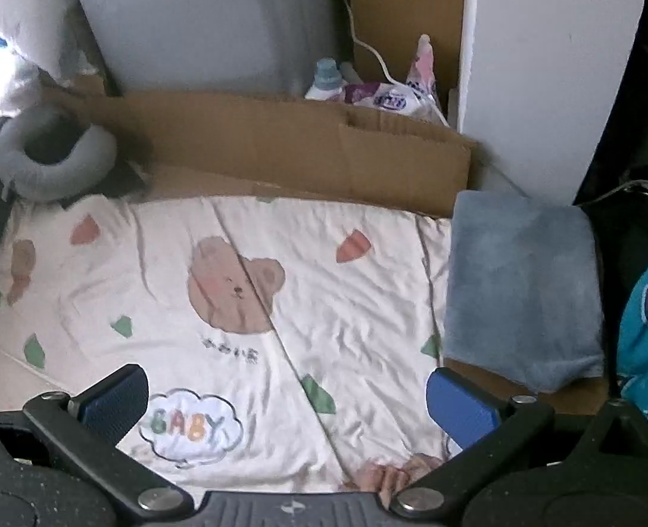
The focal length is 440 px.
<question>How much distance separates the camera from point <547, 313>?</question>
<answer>Its depth is about 57 centimeters.</answer>
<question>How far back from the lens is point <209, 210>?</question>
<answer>Around 90 centimeters.</answer>
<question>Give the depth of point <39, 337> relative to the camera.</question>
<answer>Approximately 76 centimeters.</answer>
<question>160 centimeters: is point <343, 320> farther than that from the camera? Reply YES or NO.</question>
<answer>NO.</answer>
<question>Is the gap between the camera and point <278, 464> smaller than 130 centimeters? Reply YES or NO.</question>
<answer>YES.</answer>
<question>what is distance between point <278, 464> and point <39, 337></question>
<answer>Around 55 centimeters, point to point.</answer>
